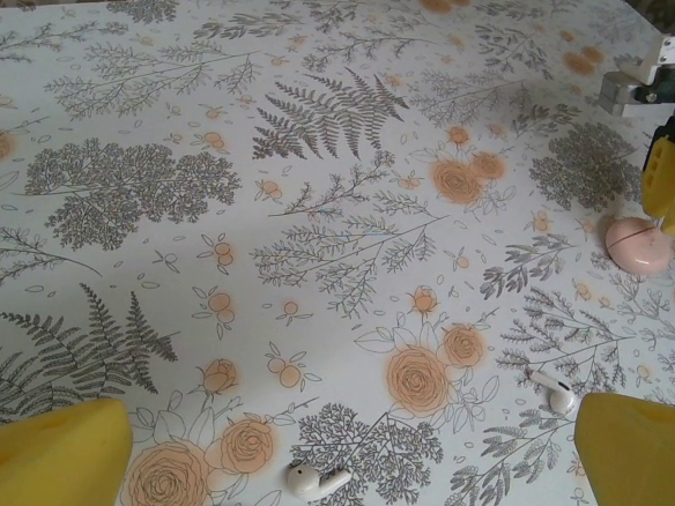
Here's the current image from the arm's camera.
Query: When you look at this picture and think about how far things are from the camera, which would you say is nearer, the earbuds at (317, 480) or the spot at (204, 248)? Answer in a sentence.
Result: Out of the earbuds at (317, 480) and the spot at (204, 248), closest to the camera is the earbuds at (317, 480).
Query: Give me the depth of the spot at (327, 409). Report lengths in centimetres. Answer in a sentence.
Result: The spot at (327, 409) appears at a camera distance of 25.4 cm.
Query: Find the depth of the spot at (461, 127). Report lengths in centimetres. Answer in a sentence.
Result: From where the picture was taken, the spot at (461, 127) is about 40.8 cm away.
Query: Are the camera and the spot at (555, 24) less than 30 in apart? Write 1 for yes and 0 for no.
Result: 1
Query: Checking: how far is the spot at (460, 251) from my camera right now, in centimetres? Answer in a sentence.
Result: The distance between the lens and the spot at (460, 251) is 33.3 cm.
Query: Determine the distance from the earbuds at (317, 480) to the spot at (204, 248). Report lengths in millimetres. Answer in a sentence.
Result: The earbuds at (317, 480) and the spot at (204, 248) sit about 152 mm from each other.
